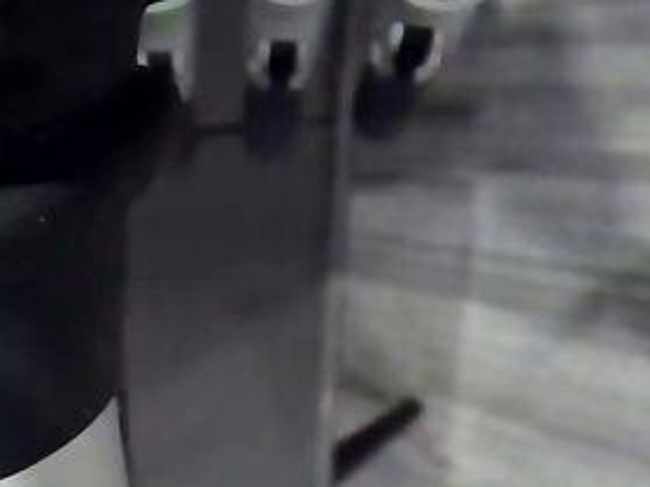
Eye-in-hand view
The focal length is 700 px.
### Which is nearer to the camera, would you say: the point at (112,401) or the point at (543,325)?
point at (112,401)

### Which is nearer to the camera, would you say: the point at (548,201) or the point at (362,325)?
point at (548,201)

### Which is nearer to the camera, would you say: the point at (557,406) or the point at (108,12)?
point at (108,12)

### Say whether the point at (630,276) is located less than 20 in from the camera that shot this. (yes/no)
no

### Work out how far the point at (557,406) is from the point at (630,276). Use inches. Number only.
5.5

